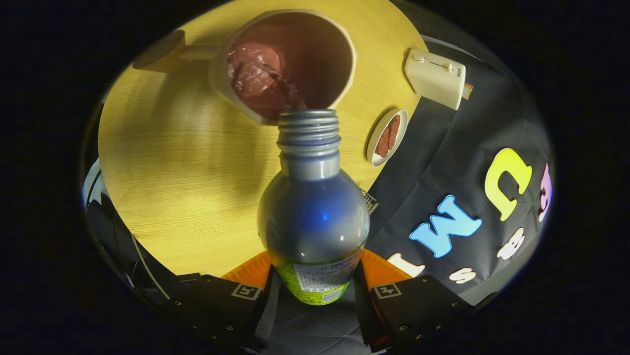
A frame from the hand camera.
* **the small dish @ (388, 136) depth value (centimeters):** 43
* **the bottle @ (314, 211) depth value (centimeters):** 7
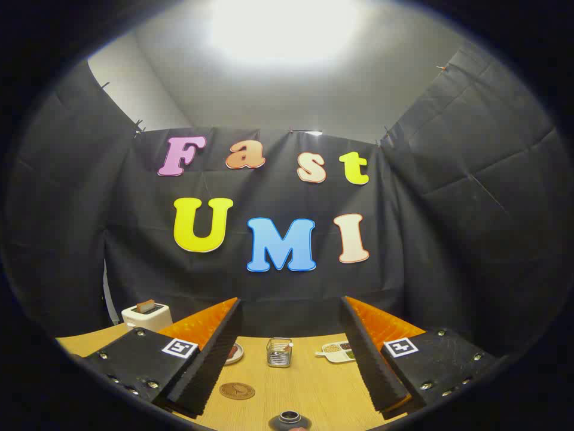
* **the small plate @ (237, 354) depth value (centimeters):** 49
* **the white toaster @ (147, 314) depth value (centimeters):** 47
